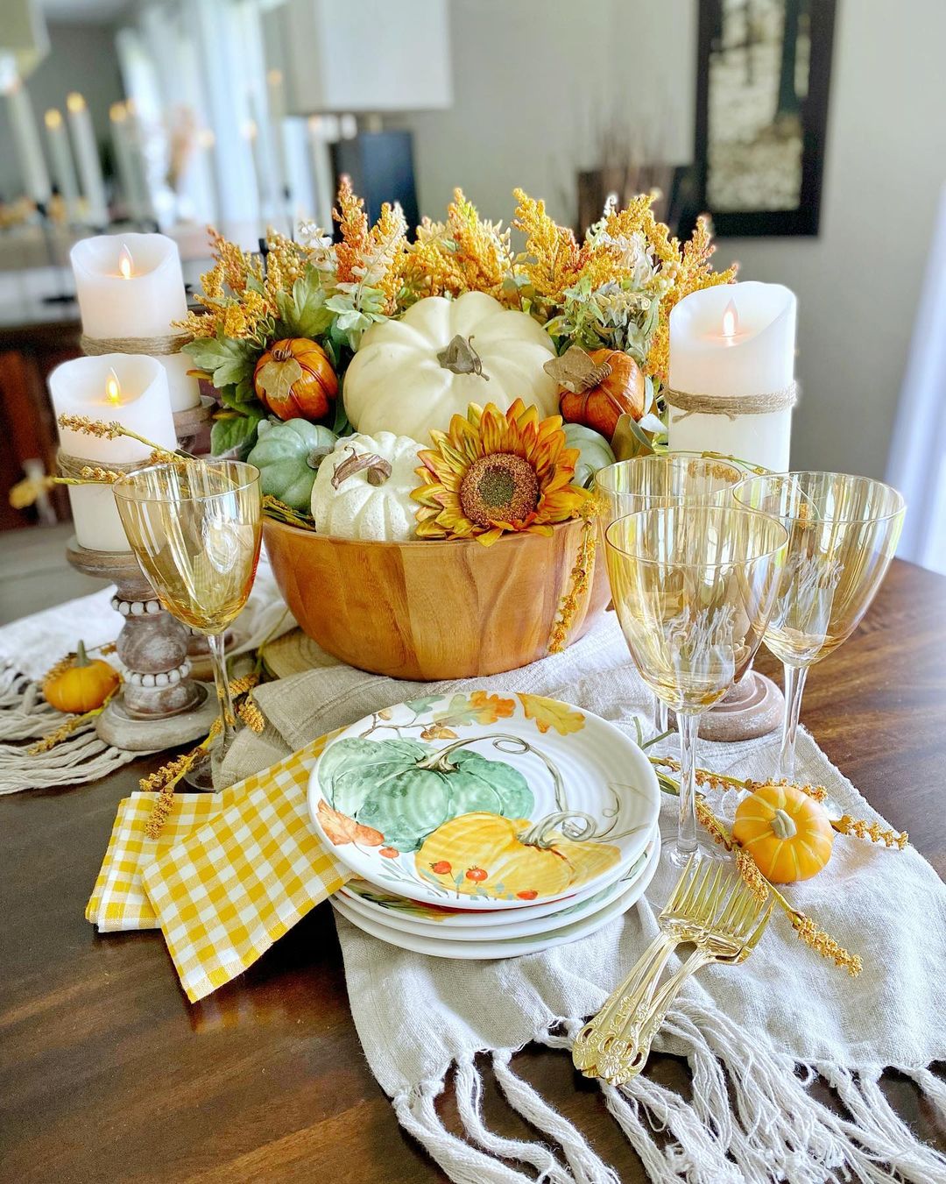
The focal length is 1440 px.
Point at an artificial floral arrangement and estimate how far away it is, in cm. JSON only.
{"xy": [441, 364], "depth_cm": 113.5}
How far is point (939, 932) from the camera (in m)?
0.84
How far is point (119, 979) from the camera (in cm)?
85.5
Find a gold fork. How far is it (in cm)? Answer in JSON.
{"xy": [650, 963], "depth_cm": 81.1}
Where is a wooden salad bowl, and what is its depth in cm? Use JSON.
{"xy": [434, 599], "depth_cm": 102.5}
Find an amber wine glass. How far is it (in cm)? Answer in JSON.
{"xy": [694, 613], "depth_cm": 80.9}
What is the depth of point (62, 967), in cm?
86.6
